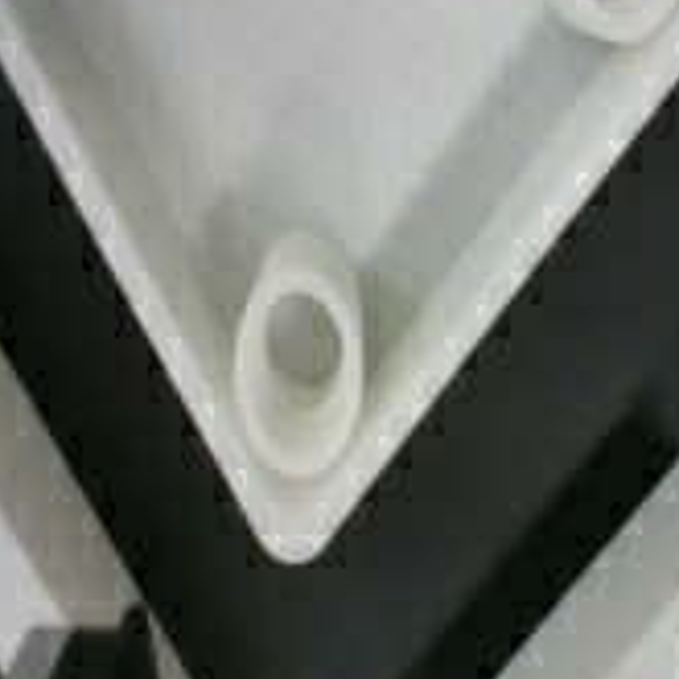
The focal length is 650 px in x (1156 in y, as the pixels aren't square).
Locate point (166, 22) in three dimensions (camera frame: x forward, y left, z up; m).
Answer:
(0.179, 0.046, 0.048)

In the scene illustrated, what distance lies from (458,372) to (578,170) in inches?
2.15

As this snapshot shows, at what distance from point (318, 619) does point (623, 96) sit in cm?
12.6

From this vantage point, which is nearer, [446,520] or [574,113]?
[574,113]

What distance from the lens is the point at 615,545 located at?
0.201 meters

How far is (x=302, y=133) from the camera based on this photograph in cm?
18.3

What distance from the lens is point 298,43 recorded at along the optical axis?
17.9 centimetres

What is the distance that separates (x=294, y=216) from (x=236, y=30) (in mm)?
32

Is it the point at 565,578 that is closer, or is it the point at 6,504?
the point at 6,504

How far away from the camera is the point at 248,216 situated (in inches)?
7.38

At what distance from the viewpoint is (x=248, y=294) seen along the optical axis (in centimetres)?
19.1

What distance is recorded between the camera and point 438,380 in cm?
16.4

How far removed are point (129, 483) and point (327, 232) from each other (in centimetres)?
7.5

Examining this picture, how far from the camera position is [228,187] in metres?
0.186

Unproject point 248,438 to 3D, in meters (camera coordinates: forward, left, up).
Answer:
(0.174, 0.024, -0.015)

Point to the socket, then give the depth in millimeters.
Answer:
(298,351), 194 millimeters

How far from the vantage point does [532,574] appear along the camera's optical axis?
0.206 m
